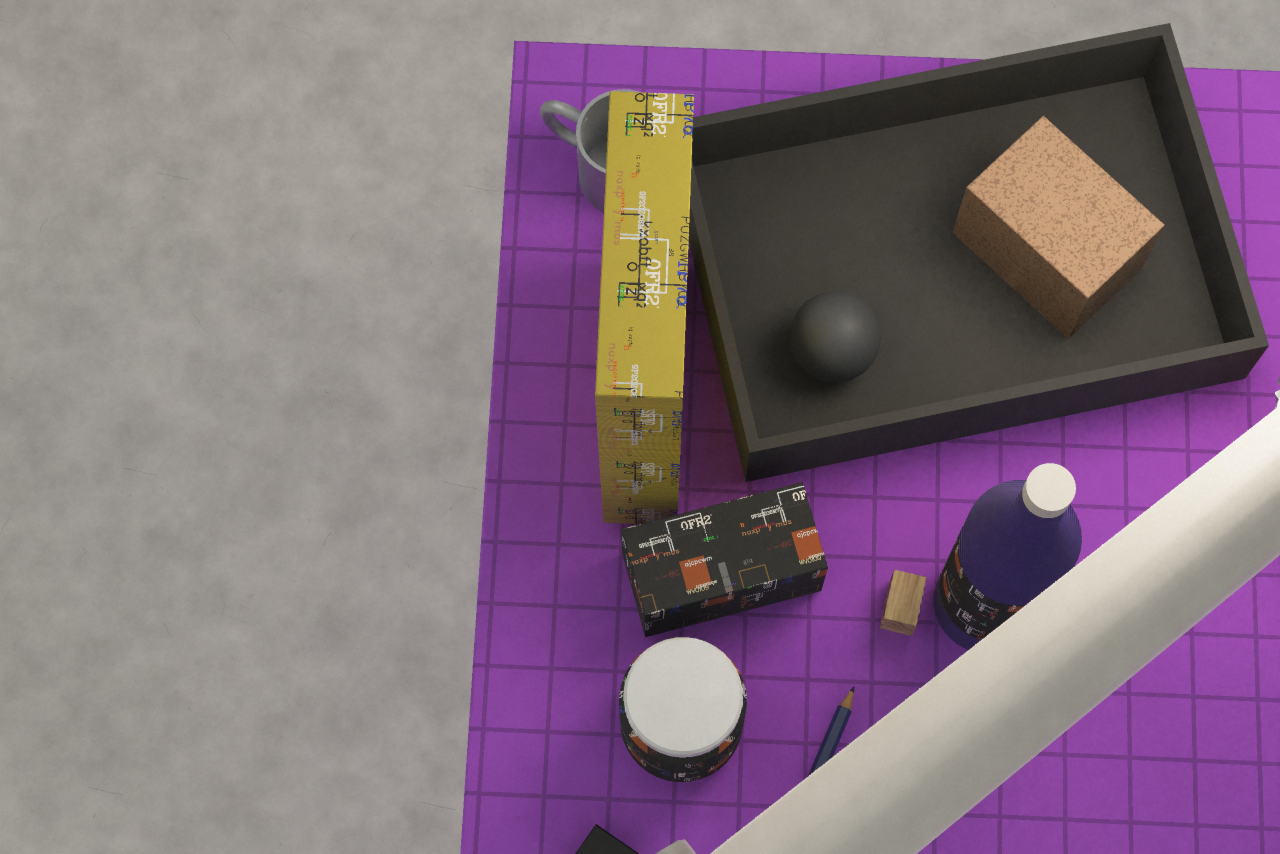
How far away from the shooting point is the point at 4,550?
2.76 metres

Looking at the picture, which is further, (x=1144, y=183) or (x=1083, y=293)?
(x=1144, y=183)

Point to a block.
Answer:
(903,602)

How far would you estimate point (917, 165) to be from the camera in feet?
6.18

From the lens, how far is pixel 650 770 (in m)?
1.73

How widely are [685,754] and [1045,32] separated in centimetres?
153.3

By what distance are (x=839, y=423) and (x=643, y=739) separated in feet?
0.88

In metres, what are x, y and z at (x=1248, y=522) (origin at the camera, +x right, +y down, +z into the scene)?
(0.315, 0.050, 1.283)

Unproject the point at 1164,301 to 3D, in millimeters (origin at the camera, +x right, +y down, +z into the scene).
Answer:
(392, -94, 1851)

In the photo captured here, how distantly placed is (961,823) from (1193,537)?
20.45 inches

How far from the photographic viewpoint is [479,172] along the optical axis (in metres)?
2.90

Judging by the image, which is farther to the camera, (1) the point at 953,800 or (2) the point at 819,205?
(2) the point at 819,205

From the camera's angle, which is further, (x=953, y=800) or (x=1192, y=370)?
(x=1192, y=370)

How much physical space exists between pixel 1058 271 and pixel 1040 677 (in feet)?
1.96

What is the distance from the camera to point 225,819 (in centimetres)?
267.0

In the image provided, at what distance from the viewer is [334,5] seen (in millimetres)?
2960

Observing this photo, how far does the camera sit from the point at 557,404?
183.2cm

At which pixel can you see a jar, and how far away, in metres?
(682, 709), 1.661 metres

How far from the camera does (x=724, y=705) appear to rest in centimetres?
166.2
